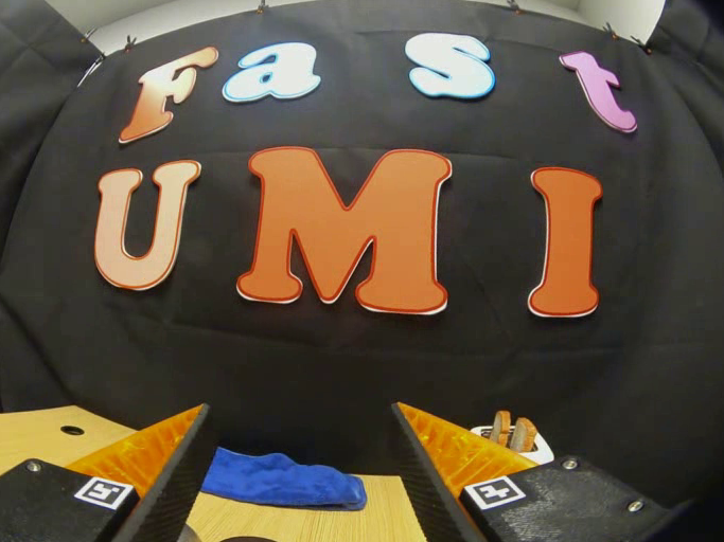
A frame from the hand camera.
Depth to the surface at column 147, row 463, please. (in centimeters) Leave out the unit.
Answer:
8.1
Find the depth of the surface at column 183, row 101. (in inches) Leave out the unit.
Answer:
24.4
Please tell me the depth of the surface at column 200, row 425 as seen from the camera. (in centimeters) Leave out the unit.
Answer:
11.8
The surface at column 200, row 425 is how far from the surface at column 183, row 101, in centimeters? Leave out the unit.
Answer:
80.6
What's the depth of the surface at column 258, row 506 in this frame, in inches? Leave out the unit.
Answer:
15.2
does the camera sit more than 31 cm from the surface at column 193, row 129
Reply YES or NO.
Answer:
YES
